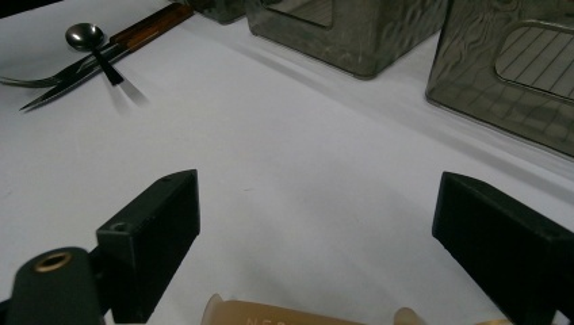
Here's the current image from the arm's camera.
distance camera to the spot at 339,305 (mm):
122
the spot at 299,87 depth from viewpoint (mm):
228
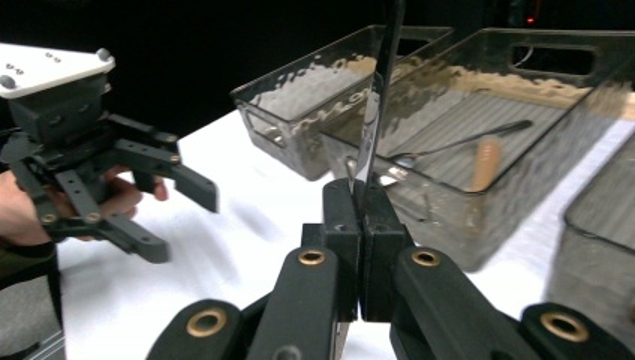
distance camera to the spot at 619,258 (mm):
143
the spot at 297,62 depth from viewpoint (mm):
463
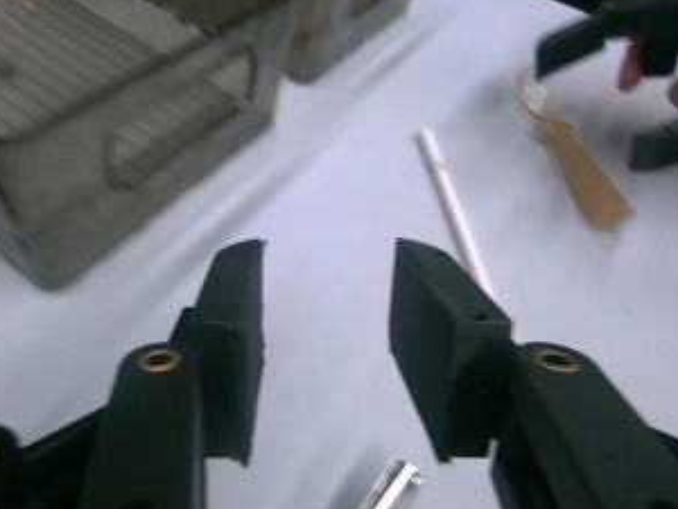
distance camera to the spot at 102,66 (mm):
260
the spot at 209,10 depth from viewpoint (mm):
245
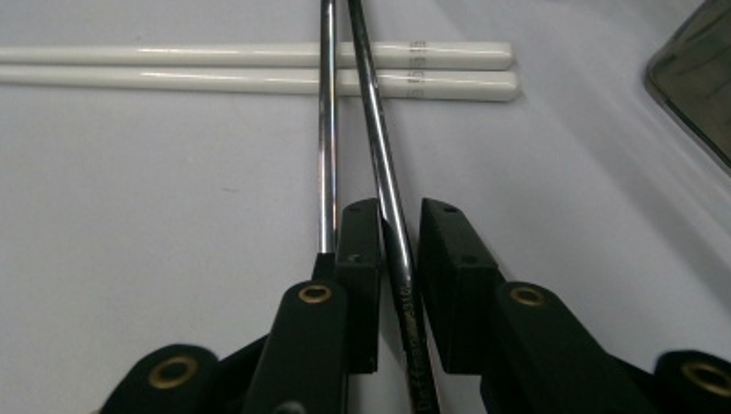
distance camera to the spot at 400,253 (mm):
89
the spot at 99,13 depth from viewpoint (mm):
147
